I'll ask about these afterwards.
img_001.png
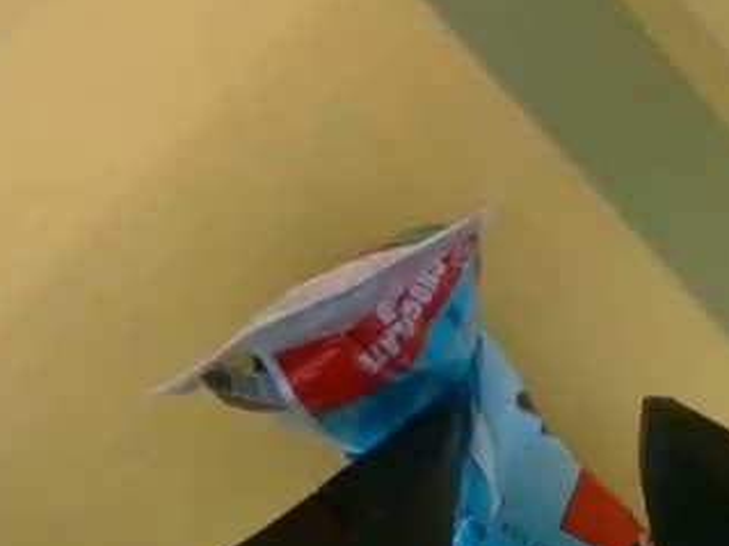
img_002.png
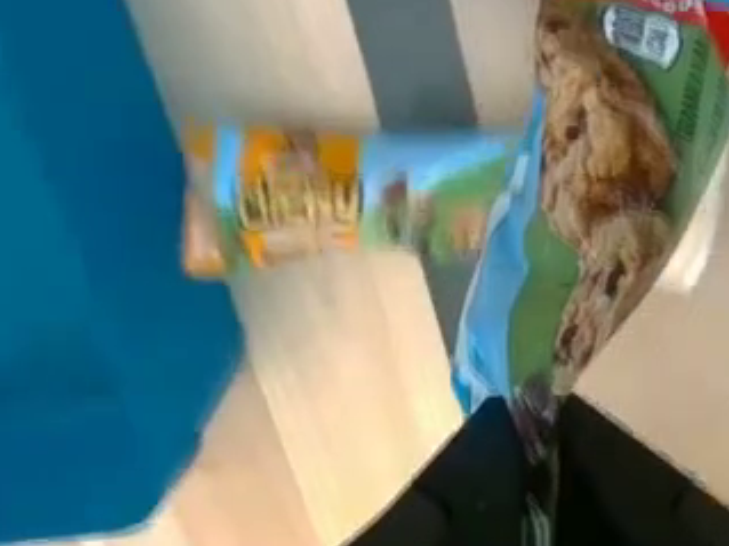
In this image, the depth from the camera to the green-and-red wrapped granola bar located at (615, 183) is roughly 4 inches.
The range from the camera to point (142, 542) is 11 inches.
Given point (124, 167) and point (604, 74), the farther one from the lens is point (124, 167).
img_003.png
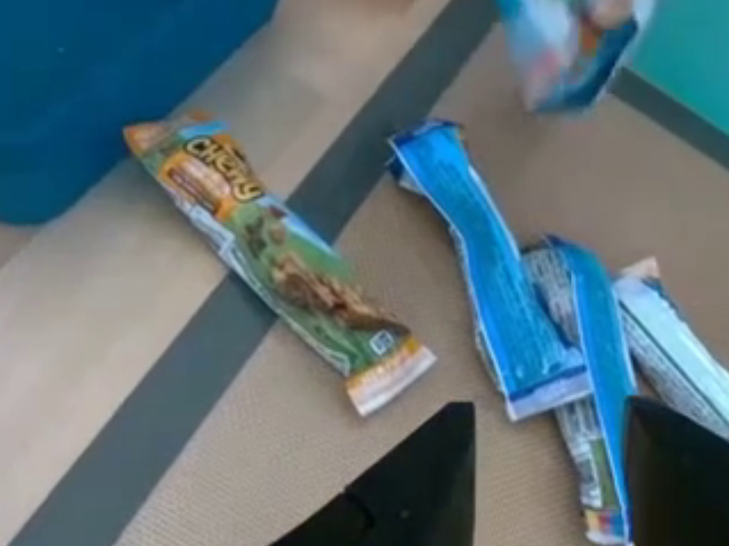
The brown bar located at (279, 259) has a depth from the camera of 11 inches.
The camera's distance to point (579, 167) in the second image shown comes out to 4 inches.
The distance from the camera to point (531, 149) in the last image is 14 inches.
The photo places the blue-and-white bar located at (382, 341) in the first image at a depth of 4 inches.
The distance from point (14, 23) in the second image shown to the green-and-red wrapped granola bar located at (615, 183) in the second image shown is 5 inches.
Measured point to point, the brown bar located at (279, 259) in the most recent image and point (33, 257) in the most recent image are 3 inches apart.
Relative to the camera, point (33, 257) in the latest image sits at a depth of 11 inches.
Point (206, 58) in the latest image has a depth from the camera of 13 inches.
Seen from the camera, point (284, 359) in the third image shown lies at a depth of 11 inches.
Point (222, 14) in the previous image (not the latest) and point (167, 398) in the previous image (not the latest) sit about 4 inches from each other.
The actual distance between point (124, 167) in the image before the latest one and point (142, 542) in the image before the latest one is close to 6 inches.
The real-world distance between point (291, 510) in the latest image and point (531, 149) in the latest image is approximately 8 inches.
